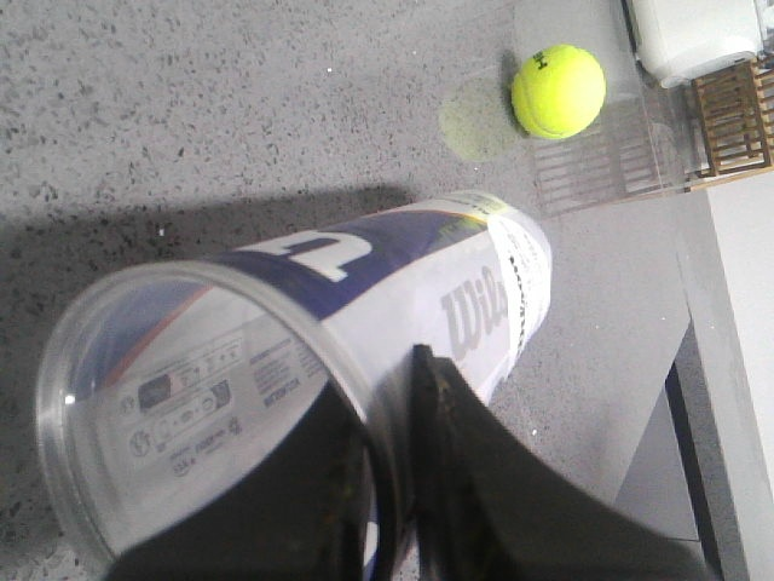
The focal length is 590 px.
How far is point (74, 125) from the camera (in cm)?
15.6
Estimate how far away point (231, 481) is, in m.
0.149
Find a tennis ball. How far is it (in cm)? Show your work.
Position in the image: (558, 91)
Edges: (516, 113), (601, 70)
Span in the image = sqrt((601 - 516)^2 + (113 - 70)^2) = 95 px
Actual span ≈ 6.4 cm
Distance from the camera = focal length * actual span / span in the image = 590 * 6.4 / 95 = 39.7 cm
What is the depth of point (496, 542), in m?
0.061
